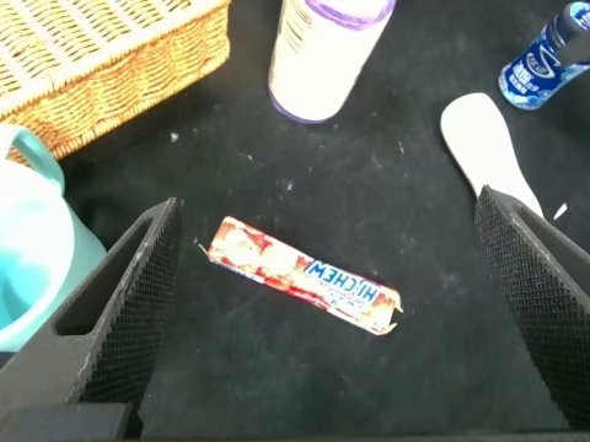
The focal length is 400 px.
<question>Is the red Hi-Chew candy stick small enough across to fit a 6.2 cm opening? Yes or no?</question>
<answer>Yes.</answer>
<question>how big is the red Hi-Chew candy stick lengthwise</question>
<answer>12.3 cm.</answer>
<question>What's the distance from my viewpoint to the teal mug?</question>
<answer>22.9 cm.</answer>
